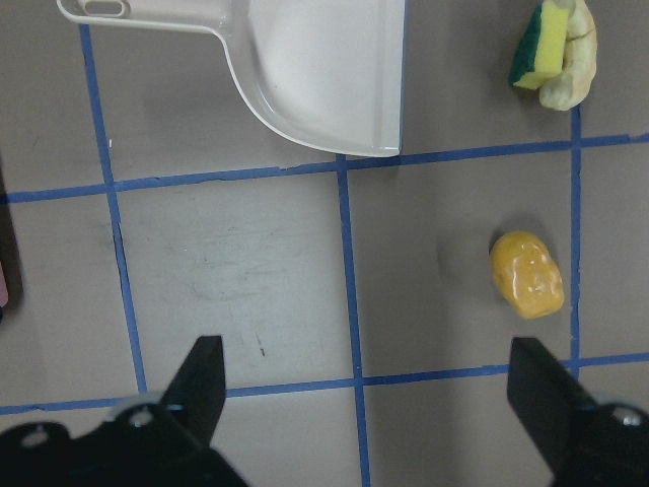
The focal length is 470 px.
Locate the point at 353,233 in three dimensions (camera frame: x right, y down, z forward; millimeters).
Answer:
(26, -9, 490)

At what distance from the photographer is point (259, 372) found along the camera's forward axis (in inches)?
19.68

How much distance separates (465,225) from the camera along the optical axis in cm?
49.1

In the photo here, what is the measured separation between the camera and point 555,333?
499mm

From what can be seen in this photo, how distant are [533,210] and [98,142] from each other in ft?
1.503

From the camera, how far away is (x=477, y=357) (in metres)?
0.499

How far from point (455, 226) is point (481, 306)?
0.090m

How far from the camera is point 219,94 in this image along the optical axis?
1.583ft

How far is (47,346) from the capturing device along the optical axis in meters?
0.498

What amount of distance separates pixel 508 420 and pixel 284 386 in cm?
24.4

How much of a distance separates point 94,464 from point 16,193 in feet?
1.637

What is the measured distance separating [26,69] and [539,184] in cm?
54.4

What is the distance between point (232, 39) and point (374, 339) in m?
0.339

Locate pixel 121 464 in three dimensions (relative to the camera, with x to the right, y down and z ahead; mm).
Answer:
(-38, 41, 86)

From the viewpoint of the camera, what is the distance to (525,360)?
0.130m

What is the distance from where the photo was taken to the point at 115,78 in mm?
481

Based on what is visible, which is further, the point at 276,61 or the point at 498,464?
the point at 498,464

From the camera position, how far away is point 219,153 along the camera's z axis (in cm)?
48.6

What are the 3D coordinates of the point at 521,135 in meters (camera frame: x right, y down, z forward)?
(0.199, -0.111, 0.485)
